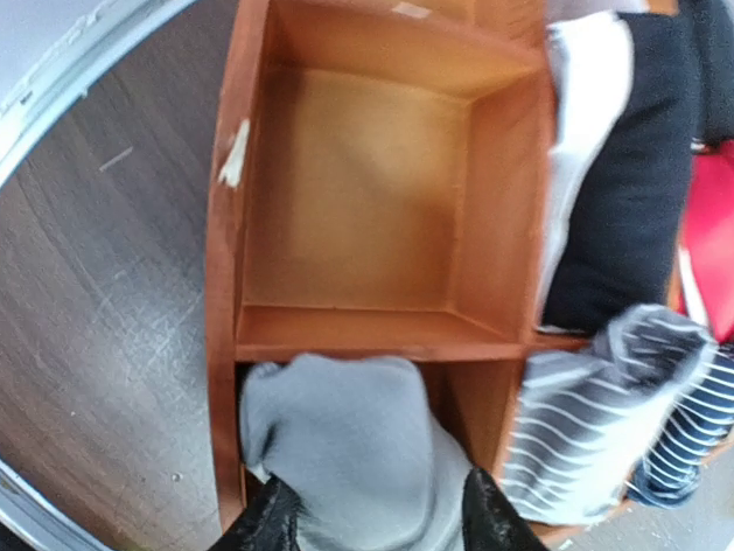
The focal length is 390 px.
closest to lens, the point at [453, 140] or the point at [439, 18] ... point at [439, 18]
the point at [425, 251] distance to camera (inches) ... 6
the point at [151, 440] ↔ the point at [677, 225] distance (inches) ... 8
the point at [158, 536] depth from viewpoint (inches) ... 5
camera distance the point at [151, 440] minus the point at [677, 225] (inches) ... 1
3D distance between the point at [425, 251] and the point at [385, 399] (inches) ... 3
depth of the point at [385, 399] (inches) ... 3
